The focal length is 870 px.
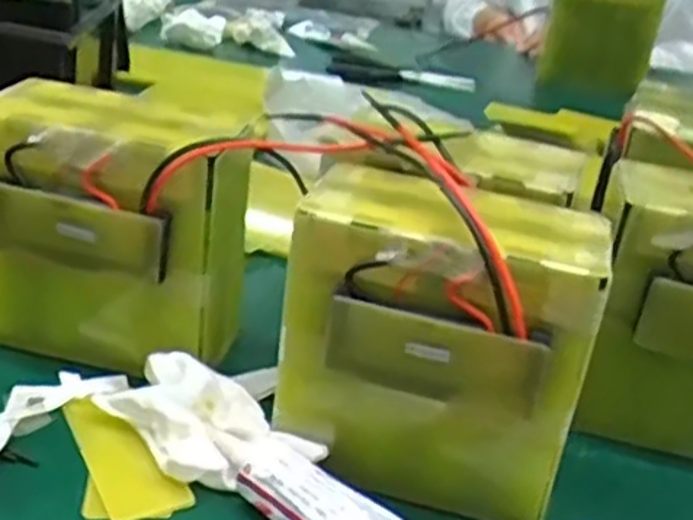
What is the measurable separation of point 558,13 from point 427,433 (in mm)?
755

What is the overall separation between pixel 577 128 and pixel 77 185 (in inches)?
22.09

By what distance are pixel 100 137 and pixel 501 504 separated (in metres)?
0.273

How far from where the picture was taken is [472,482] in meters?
0.440

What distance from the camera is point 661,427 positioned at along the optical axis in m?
0.486

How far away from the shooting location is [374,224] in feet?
1.244

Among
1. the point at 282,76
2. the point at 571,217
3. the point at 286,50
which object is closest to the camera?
the point at 571,217

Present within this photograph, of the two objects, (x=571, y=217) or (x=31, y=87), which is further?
(x=31, y=87)

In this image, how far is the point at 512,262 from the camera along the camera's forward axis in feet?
1.205

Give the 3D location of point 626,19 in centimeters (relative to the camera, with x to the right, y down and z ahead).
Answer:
(32.3, -27.7, 100.7)

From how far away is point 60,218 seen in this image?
17.46 inches

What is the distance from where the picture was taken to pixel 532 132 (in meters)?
0.883

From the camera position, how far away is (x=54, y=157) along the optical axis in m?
0.441

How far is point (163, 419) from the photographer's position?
424 mm

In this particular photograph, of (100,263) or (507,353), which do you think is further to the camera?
(100,263)

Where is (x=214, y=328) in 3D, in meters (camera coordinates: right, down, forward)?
(-0.074, 0.039, 0.487)

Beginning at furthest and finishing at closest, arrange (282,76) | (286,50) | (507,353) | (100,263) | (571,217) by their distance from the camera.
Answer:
(286,50), (282,76), (100,263), (571,217), (507,353)

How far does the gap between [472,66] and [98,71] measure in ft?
2.325

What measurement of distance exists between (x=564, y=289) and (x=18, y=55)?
1.627 ft

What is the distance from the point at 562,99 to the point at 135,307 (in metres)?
0.775

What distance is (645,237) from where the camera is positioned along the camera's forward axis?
43.9 centimetres

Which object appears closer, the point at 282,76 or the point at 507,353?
the point at 507,353

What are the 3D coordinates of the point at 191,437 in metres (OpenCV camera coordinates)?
(-0.075, 0.086, 0.421)
